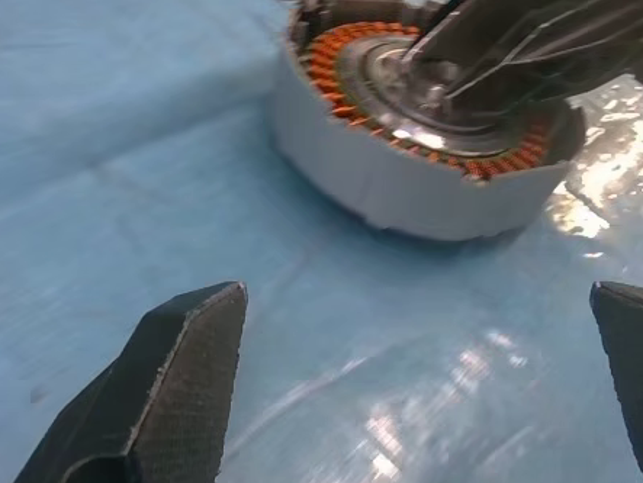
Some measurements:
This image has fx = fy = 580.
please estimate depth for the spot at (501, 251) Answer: approximately 6.8 inches
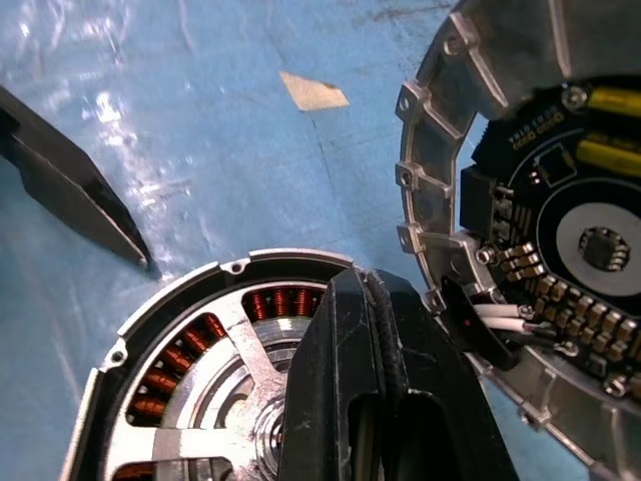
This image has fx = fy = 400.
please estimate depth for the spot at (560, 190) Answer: approximately 2.6 inches
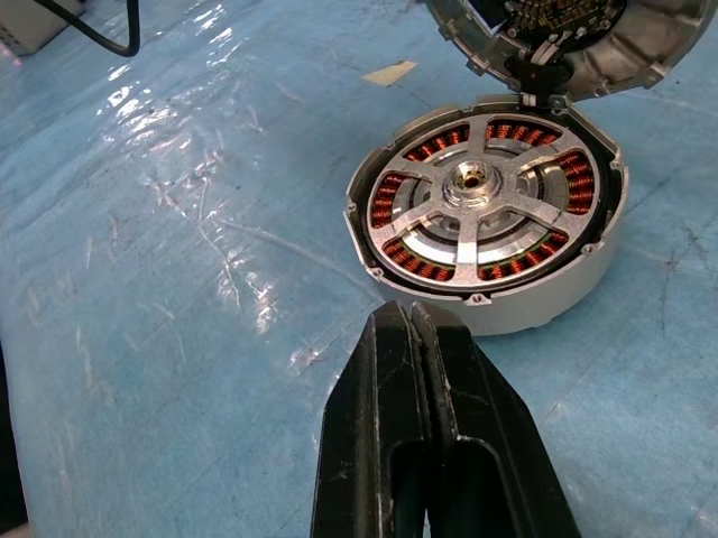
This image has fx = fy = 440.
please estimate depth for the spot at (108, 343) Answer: approximately 8.4 inches
